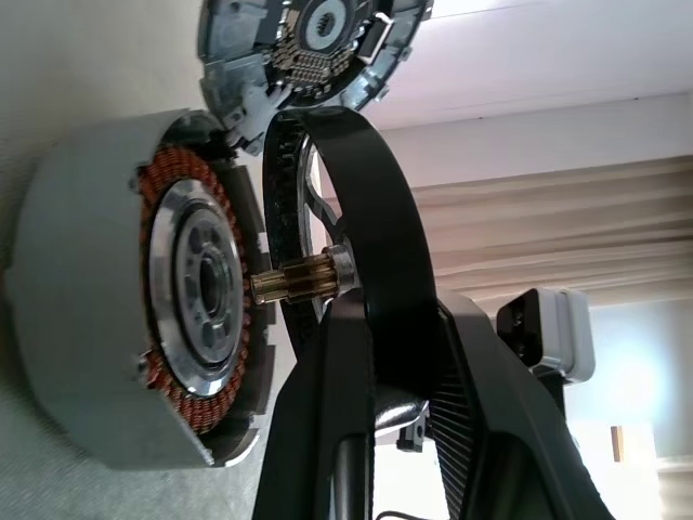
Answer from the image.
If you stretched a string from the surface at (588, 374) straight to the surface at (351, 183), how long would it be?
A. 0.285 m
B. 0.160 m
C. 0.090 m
B
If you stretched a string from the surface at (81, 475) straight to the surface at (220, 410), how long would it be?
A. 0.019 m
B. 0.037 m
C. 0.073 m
B
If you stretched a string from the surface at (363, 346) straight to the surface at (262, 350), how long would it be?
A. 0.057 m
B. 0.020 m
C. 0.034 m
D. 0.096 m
D
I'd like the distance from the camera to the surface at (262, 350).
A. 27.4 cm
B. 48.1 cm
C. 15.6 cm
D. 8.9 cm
C
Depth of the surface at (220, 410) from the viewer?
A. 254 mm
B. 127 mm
B
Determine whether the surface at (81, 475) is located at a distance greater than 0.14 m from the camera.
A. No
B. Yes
A
